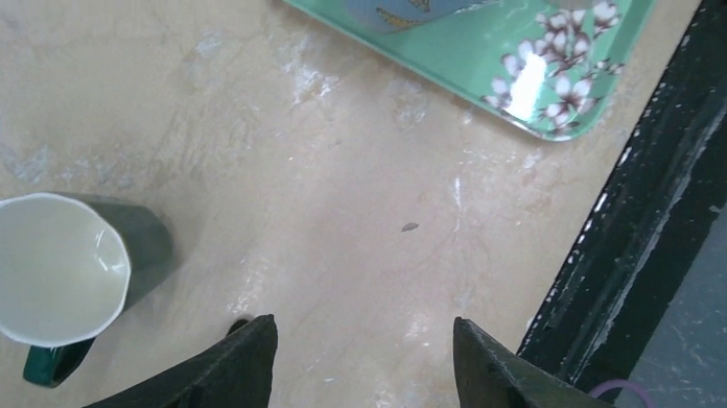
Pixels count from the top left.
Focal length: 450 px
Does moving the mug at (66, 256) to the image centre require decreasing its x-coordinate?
no

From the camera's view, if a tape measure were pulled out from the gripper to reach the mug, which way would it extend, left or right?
left

